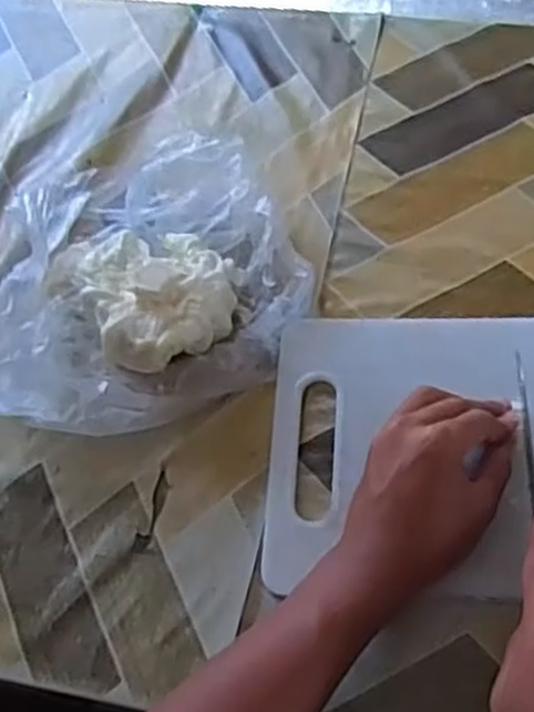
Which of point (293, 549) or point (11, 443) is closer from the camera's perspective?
point (293, 549)

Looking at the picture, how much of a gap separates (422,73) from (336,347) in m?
0.27

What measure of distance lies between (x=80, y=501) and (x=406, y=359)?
0.24 metres

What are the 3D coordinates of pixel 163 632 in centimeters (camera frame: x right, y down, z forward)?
(-6.5, 17.7, 50.4)

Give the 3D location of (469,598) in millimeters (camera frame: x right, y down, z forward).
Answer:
(127, 152, 478)

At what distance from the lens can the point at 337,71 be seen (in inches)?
27.36

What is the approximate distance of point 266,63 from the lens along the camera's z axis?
0.71 metres

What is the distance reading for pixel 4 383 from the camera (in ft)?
1.87

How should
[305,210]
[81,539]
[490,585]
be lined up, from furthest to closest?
[305,210]
[81,539]
[490,585]

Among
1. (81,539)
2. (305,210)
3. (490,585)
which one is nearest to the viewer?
(490,585)

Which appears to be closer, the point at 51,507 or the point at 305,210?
the point at 51,507

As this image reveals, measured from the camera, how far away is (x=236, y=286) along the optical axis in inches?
23.58

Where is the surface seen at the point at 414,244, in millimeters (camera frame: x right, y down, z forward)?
(115, -85, 605)

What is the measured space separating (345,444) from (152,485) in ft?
0.44

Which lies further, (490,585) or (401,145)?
(401,145)

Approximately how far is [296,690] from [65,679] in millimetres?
174

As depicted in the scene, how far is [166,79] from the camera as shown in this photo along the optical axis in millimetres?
724

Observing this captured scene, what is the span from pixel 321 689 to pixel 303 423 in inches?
7.50

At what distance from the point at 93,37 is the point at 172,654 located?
0.55 meters

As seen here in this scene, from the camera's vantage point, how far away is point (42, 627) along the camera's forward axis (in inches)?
20.35

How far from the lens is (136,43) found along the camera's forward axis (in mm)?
748

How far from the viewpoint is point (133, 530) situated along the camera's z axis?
21.12 inches

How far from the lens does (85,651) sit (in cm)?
50.5
